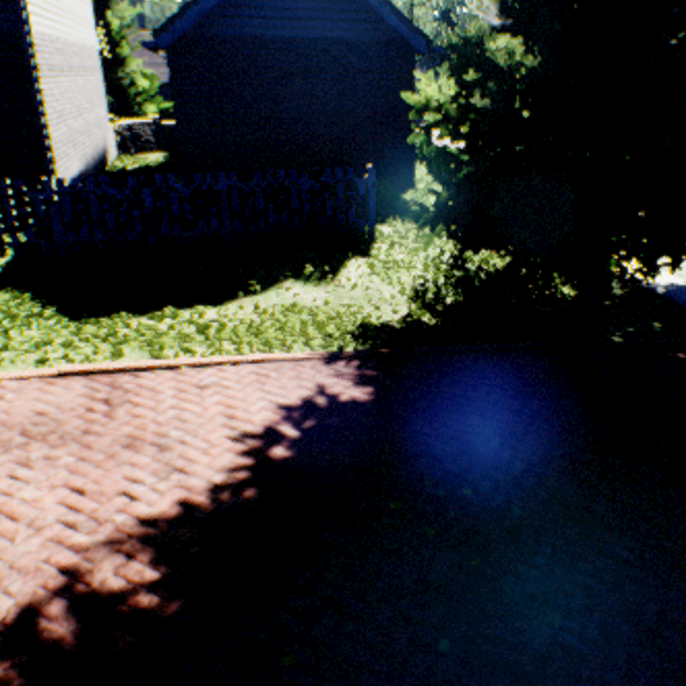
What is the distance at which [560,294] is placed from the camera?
12.3 m

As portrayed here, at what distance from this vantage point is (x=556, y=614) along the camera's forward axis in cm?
464

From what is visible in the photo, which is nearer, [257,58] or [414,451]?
[414,451]

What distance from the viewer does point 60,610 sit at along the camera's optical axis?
474cm

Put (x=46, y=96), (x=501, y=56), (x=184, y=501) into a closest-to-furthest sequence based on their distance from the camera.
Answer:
(x=184, y=501)
(x=46, y=96)
(x=501, y=56)

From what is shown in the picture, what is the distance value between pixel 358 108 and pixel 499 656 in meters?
12.7

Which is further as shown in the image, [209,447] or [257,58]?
[257,58]

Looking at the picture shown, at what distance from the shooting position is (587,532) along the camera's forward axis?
18.1 ft

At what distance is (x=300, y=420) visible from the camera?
7.21 m

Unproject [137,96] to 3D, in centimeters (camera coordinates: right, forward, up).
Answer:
(-1124, 3851, 1400)

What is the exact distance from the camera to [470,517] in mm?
5681

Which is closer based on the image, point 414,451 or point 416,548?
point 416,548

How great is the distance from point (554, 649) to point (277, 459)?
3054 mm

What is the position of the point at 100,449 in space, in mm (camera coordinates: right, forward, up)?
(-2173, 6620, -957)

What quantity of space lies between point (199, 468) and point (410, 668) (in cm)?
285

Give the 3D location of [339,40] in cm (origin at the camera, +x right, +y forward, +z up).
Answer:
(0, 1403, 656)

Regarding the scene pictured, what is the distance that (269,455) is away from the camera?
21.5 feet

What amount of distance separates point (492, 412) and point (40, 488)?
4.51 m

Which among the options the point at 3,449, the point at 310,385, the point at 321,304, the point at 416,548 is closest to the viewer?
the point at 416,548

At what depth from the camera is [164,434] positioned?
22.6ft

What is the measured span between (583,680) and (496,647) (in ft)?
1.87

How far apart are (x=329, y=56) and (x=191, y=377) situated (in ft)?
29.5

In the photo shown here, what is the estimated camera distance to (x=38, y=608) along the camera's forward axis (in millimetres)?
4765
